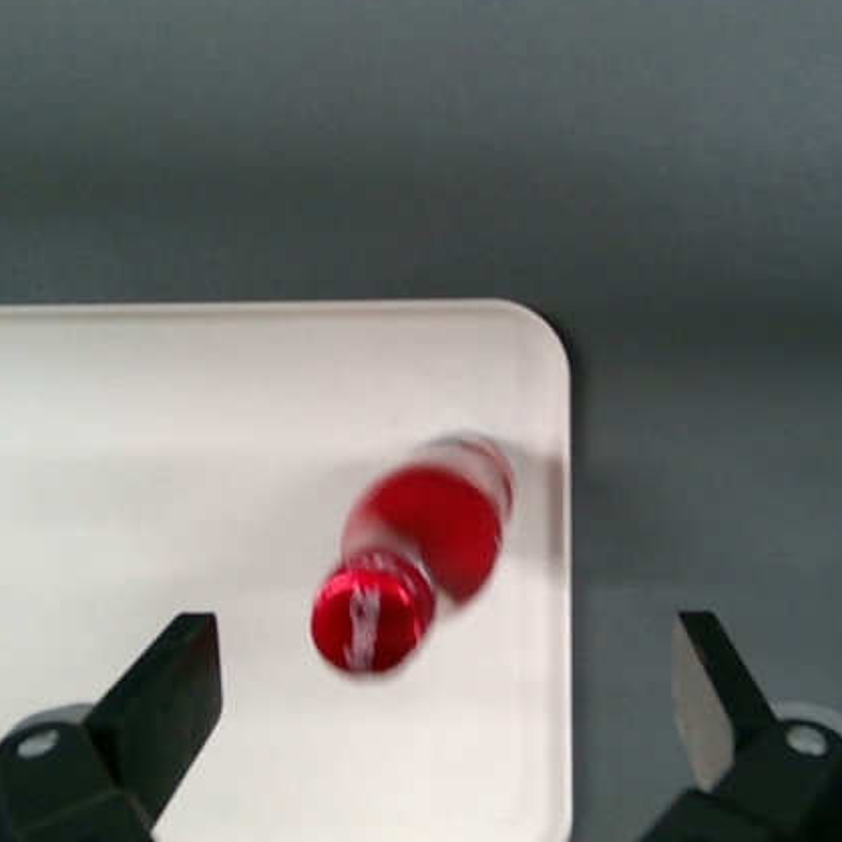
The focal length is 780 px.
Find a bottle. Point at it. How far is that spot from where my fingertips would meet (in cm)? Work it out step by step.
Where the fingertips would meet: pixel (439, 626), depth ≈ 15.5 cm
Bottle: pixel (427, 525), depth ≈ 22.4 cm
Forward = object depth - fingertip depth = 22.4 - 15.5 = 6.9 cm
Right of the fingertips ≈ -0.8 cm
Down from the fingertips ≈ -0.6 cm
Straight-line distance = sqrt(forward^2 + right^2 + down^2) = sqrt(6.9^2 + (-0.8)^2 + (-0.6)^2) = 7.0 cm
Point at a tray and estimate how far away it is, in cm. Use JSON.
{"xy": [65, 479], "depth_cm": 36.9}
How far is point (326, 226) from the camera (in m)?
0.363
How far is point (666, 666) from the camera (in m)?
0.358
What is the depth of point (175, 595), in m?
0.367
